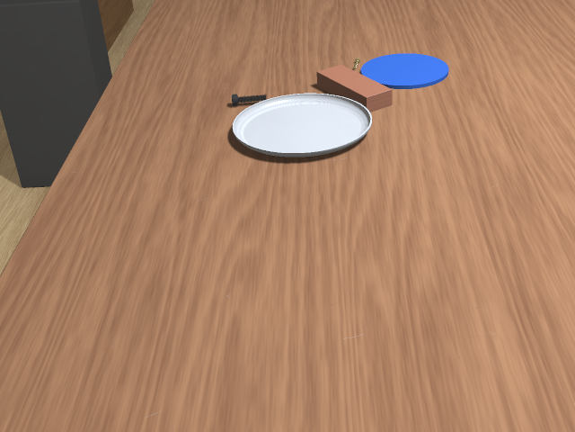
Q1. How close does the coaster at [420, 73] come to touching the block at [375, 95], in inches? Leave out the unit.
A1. 0.7

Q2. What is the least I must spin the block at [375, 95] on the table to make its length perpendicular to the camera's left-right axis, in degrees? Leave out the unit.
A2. 29

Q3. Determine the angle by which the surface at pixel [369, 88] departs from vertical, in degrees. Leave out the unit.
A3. 90

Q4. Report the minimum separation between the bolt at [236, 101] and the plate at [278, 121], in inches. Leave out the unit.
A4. 0.4

